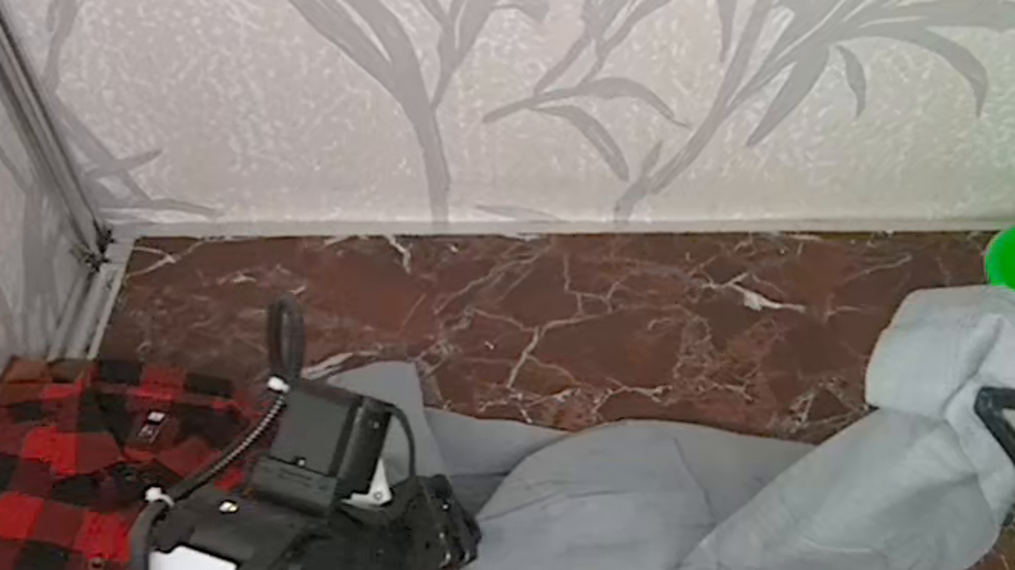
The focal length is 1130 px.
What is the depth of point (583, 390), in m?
1.115
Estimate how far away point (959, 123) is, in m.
1.196
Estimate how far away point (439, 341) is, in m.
1.155
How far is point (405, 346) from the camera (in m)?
1.154
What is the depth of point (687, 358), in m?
1.142
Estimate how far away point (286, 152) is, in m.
1.216
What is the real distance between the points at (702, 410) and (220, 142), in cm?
58.3
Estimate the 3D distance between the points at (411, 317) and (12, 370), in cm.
38.5
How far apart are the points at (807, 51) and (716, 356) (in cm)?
31.9
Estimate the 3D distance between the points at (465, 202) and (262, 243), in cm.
22.9
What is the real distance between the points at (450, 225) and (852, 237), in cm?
45.5
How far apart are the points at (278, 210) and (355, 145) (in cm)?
13.7
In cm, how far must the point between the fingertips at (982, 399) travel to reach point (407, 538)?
38.0
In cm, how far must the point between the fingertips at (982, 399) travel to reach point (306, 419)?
38.1
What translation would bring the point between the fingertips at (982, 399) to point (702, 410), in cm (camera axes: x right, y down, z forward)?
-9.6, 4.0, 49.5
